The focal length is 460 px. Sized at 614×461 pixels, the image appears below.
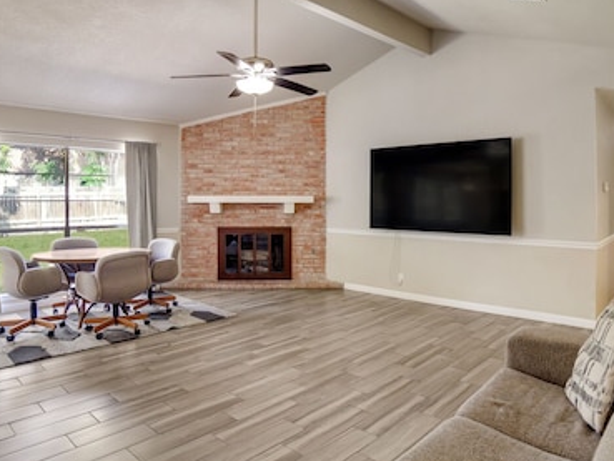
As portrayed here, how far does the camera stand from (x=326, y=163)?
6712 millimetres

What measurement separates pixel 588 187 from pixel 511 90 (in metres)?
1.30

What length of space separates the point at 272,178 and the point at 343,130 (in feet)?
4.32

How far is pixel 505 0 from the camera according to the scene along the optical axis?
3545mm

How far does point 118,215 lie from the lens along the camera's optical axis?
712cm

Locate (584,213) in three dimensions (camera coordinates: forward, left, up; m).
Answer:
(4.51, -2.80, 0.18)

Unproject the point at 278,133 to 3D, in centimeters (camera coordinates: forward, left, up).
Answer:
(687, 42, 148)

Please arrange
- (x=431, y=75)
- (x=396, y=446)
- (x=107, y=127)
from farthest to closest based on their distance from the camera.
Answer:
(x=107, y=127), (x=431, y=75), (x=396, y=446)

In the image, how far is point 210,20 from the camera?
411 centimetres

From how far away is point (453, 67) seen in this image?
17.3ft

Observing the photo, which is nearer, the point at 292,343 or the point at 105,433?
the point at 105,433

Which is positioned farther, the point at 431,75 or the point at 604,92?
the point at 431,75

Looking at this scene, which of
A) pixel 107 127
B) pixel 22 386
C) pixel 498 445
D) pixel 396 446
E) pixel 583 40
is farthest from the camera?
pixel 107 127

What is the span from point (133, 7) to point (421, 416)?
3789 mm

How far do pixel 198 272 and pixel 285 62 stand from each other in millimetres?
3464

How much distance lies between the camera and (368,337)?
4.46 meters

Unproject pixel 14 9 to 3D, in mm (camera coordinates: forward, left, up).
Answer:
(3546, 2282, 1738)

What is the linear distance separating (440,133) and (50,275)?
4.56m

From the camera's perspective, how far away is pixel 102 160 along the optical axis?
696cm

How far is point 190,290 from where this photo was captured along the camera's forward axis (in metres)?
6.87

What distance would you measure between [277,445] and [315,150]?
4.81m

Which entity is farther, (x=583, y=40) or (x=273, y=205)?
(x=273, y=205)

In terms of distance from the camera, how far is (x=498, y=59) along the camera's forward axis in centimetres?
492
